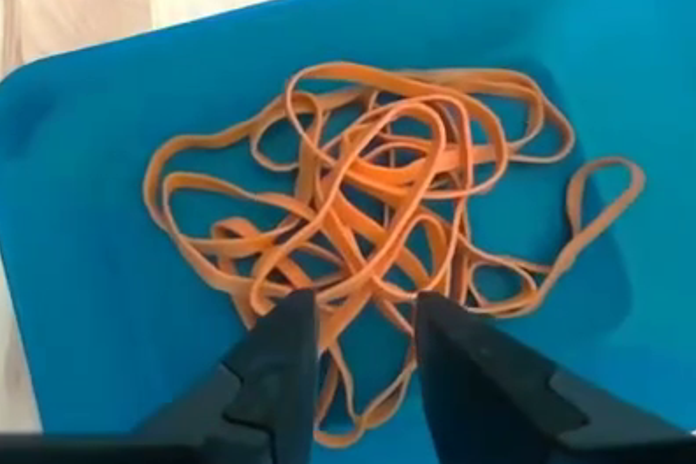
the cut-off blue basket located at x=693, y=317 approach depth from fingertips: 0.053 meters
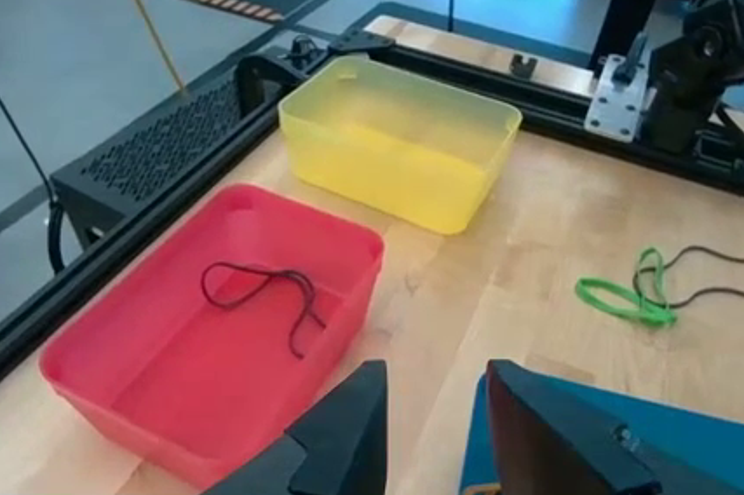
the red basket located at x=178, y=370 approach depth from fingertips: 0.234 meters
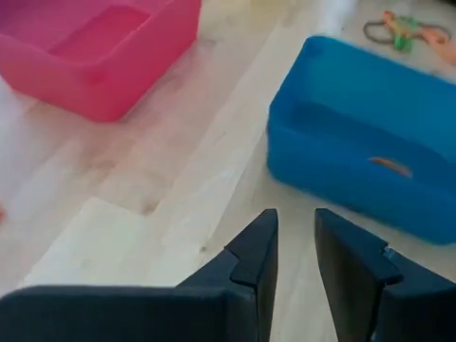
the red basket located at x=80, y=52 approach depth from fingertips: 0.231 meters
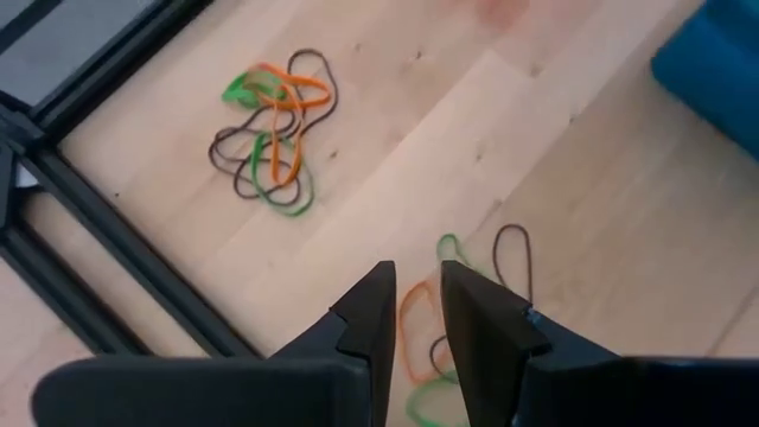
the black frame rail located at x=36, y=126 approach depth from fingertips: 0.199 meters
